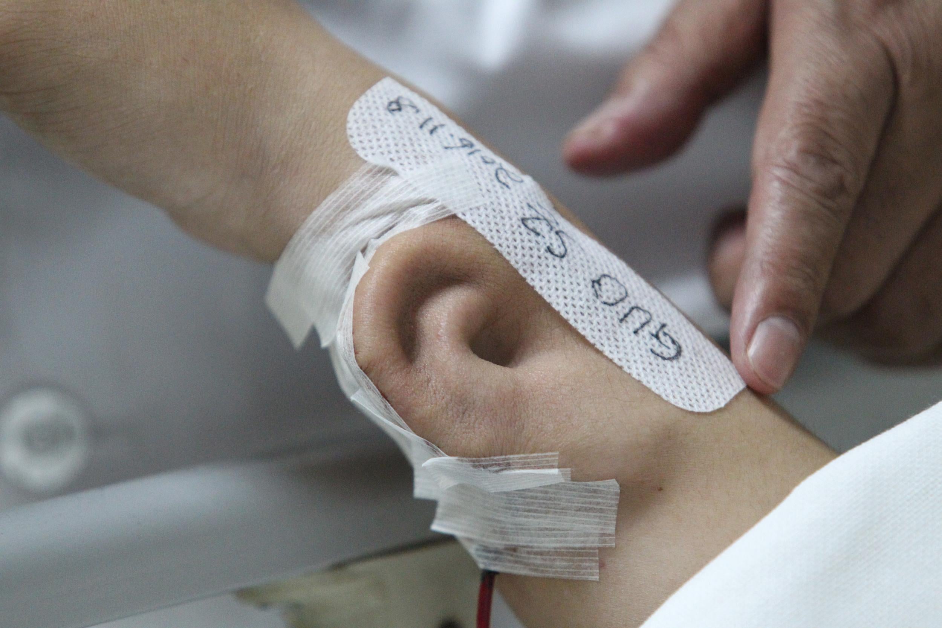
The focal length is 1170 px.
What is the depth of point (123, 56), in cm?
24.0
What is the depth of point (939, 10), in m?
0.290
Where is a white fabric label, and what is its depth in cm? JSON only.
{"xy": [550, 251], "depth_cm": 23.4}
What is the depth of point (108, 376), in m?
0.311
